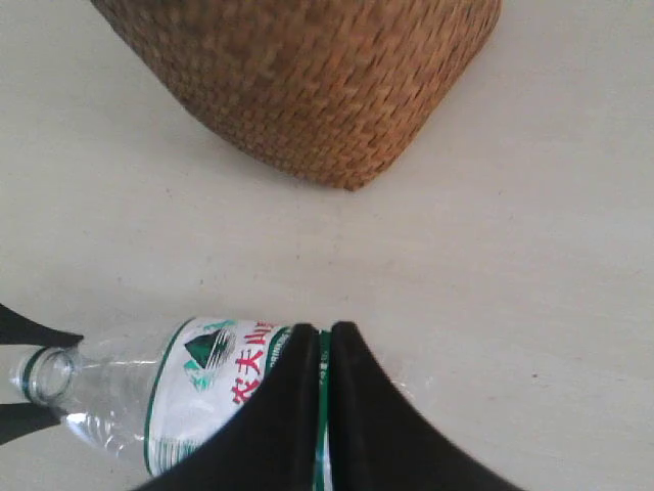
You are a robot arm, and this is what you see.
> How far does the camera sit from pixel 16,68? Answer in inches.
Close to 20.0 in.
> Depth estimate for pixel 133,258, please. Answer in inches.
About 13.9 in from the camera.
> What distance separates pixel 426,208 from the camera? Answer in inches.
11.7 in.
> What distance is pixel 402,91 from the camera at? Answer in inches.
Somewhere near 10.1 in.
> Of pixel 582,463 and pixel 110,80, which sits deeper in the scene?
Pixel 110,80 is deeper.
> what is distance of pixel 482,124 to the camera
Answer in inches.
12.0 in or so.
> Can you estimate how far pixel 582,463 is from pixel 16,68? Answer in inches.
Roughly 22.5 in in a straight line.
